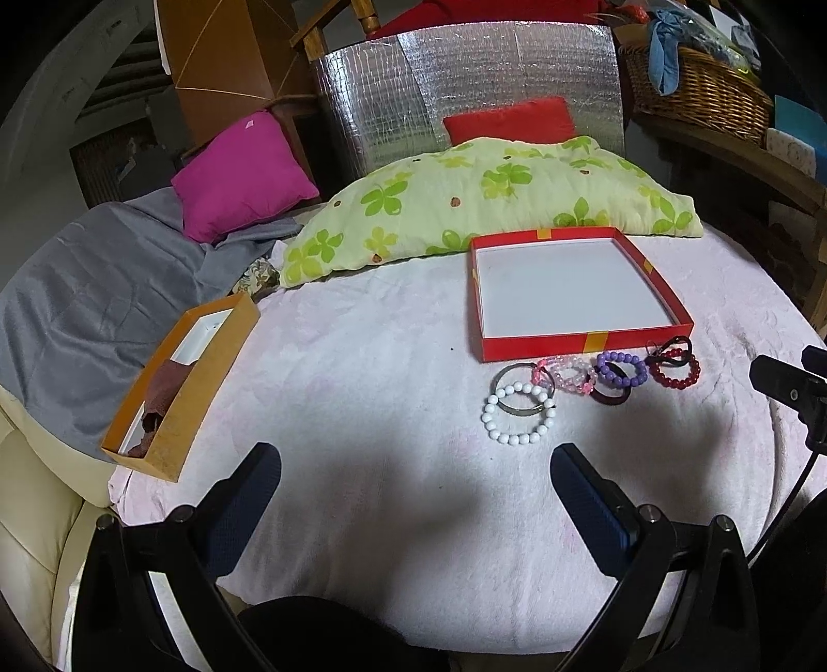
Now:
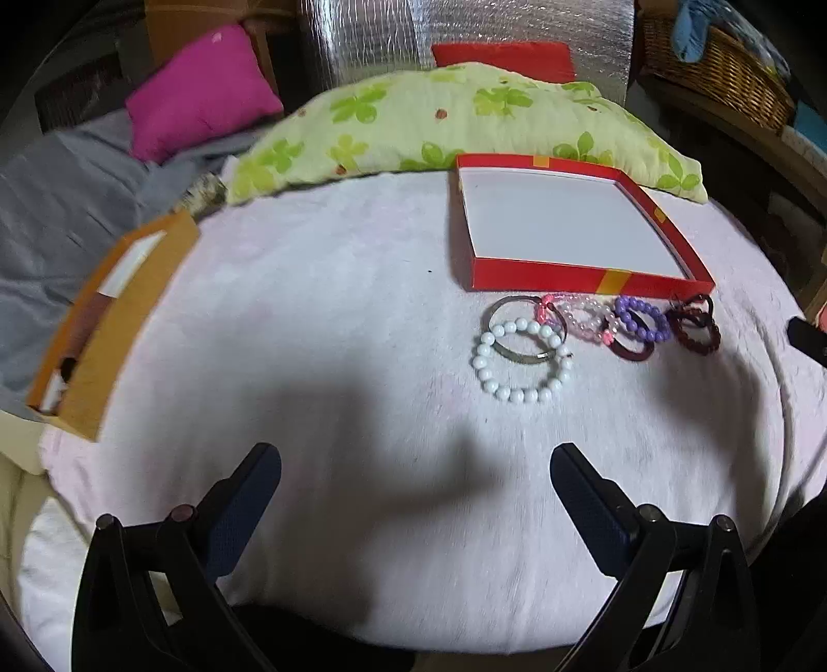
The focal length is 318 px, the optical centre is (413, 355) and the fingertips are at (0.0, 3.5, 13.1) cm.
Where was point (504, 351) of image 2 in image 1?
[505, 408]
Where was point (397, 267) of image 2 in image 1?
[427, 347]
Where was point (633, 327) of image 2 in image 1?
[611, 377]
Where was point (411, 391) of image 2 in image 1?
[437, 441]
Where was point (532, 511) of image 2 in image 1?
[526, 522]
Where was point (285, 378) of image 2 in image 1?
[346, 434]
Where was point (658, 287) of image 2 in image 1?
[637, 338]
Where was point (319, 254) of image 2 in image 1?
[366, 339]
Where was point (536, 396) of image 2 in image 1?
[527, 439]
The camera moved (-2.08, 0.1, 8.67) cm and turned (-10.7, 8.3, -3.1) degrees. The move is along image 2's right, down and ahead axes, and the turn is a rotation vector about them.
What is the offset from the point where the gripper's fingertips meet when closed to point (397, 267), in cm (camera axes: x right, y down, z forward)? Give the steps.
In image 1: (427, 347)
Lens distortion: too large to triangulate
Depth by eye ~ 28.7 cm
Right of the camera ~ -1.4 cm
Down from the camera ~ -8.2 cm
From the fingertips = (right, down, depth) - fingertips = (-1.4, -8.2, 28.7) - (0.0, 3.5, 13.1) = (-1.4, -11.7, 15.6) cm
Between the fingers? no
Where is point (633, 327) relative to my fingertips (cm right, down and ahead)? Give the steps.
In image 1: (611, 377)
Lens distortion: too large to triangulate
Depth by eye ~ 20.7 cm
Right of the camera ~ 17.5 cm
Down from the camera ~ -2.2 cm
From the fingertips = (right, down, depth) - fingertips = (17.5, -2.2, 20.7) - (0.0, 3.5, 13.1) = (17.5, -5.7, 7.6) cm
Between the fingers? no
